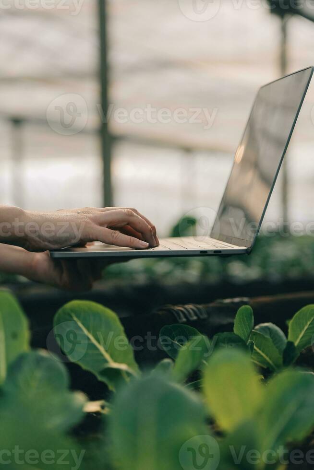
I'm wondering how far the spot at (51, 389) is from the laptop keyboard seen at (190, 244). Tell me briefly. Around 32.9 centimeters, point to point.
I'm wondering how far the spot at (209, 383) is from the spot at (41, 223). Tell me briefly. Around 29.6 centimeters, point to point.
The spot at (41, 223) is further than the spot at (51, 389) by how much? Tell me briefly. 19.1 centimeters more distance.
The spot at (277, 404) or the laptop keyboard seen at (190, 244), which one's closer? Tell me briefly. The spot at (277, 404), by the look of it.
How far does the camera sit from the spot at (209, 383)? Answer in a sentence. It's 56.5 centimeters away.
